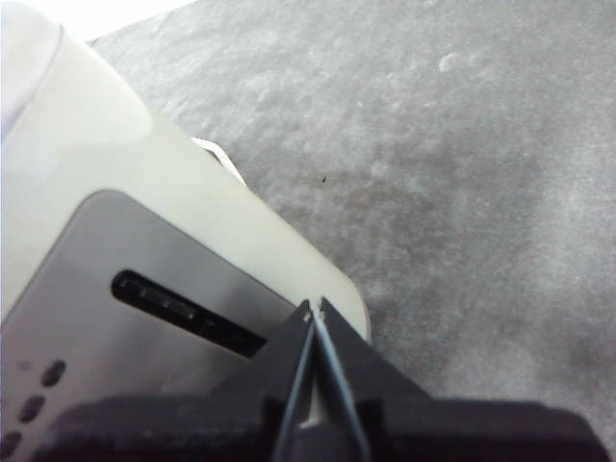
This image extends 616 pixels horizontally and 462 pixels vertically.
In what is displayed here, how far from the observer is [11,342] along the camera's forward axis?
0.085 meters

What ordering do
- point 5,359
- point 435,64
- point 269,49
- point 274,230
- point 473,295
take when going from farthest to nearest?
point 269,49 → point 435,64 → point 473,295 → point 274,230 → point 5,359

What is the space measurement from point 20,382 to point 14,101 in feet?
0.183

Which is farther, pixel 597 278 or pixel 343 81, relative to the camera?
pixel 343 81

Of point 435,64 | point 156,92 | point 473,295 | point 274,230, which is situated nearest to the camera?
point 274,230

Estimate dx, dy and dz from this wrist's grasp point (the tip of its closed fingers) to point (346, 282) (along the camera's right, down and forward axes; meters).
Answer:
(0.013, -0.007, 0.064)

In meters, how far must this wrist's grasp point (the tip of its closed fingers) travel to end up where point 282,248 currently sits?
0.035

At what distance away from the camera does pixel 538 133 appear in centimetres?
21.0

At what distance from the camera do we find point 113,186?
0.096 metres

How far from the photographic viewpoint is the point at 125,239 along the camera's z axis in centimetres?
9.9

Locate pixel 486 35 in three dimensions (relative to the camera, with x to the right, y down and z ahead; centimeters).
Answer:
(10.1, -11.6, 25.9)

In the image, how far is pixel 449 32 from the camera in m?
0.278

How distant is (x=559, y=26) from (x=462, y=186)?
0.348ft

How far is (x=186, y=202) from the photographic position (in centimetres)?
11.2

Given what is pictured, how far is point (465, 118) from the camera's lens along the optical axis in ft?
0.781

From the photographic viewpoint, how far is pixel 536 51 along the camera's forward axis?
235 millimetres

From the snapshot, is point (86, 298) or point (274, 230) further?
point (274, 230)

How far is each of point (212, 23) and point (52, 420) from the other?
49.4cm

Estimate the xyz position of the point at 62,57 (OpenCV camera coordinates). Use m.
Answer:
(-0.053, -0.036, 0.092)

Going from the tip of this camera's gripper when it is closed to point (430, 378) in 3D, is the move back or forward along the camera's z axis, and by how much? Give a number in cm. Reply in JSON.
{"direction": "forward", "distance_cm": 5.9}

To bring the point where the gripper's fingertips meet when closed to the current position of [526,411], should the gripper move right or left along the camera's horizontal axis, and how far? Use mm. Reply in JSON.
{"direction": "right", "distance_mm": 26}

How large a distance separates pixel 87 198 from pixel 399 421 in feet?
0.249

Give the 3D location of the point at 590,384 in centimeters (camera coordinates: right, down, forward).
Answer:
(9.7, 5.5, 15.3)

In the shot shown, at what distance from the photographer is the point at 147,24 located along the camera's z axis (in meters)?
0.626

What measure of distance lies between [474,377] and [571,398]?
0.033 metres

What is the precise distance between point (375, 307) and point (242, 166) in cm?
16.8

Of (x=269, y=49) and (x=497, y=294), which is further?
(x=269, y=49)
